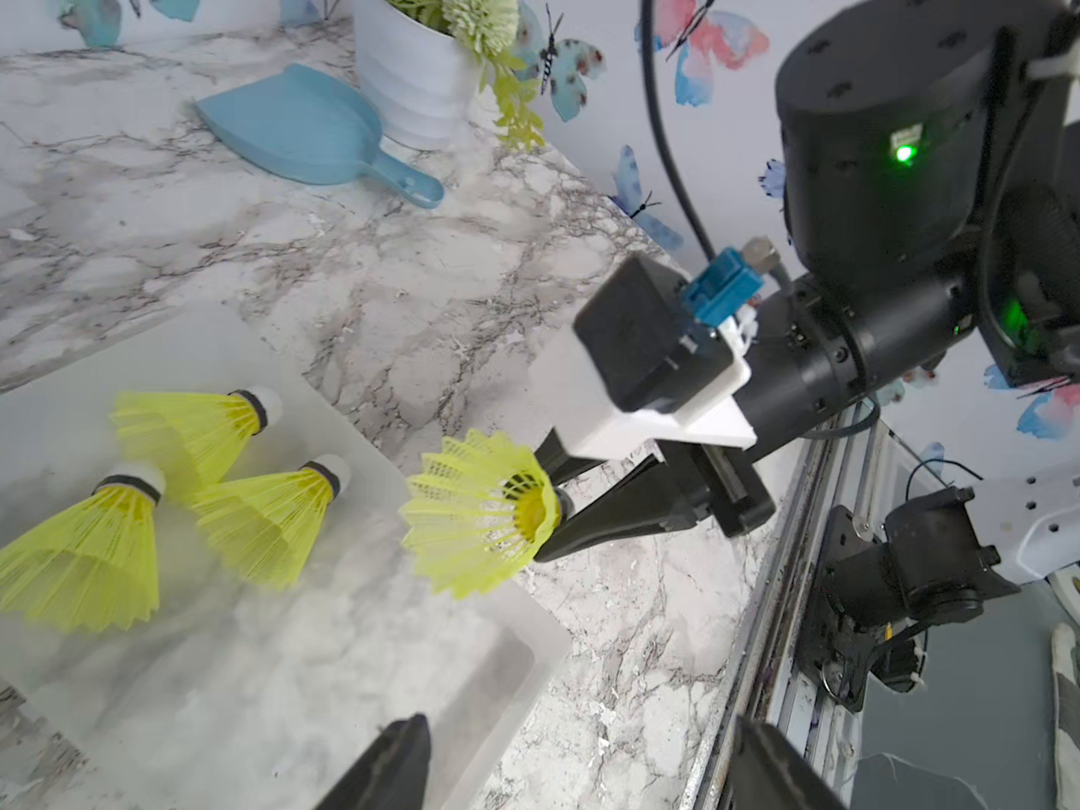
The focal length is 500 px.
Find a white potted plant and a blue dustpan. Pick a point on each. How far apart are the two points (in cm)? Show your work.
White potted plant: pixel (432, 48), depth ≈ 43.4 cm
Blue dustpan: pixel (298, 122), depth ≈ 46.0 cm
Difference in the image plane ≈ 13.8 cm
Depth difference = 46.0 - 43.4 = 2.6 cm
Straight-line distance = sqrt(difference in the image plane^2 + depth difference^2) = sqrt(13.8^2 + 2.6^2) = 14.0 cm
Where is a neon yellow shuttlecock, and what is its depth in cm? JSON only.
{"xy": [74, 573], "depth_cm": 23.6}
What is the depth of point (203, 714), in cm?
25.5
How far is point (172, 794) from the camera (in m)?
0.237
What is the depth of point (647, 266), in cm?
13.4
